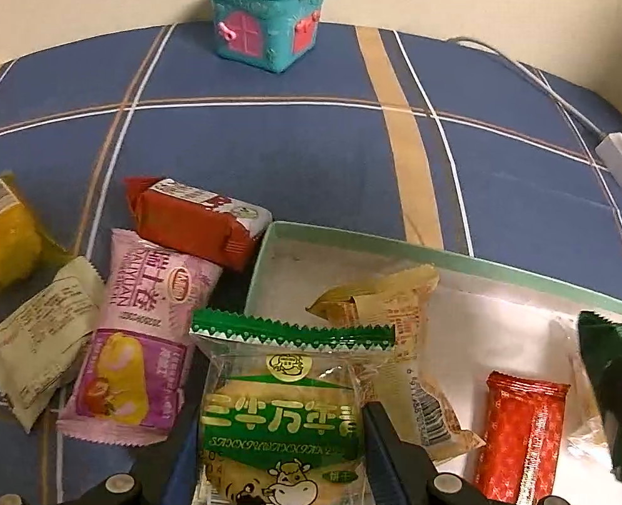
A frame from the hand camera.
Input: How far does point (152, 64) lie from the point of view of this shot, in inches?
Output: 11.8
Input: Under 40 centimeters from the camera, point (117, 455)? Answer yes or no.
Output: yes
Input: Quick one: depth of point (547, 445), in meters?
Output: 0.163
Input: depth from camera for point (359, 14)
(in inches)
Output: 14.3
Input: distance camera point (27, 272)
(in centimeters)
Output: 17.8
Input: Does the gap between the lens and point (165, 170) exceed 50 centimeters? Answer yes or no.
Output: no
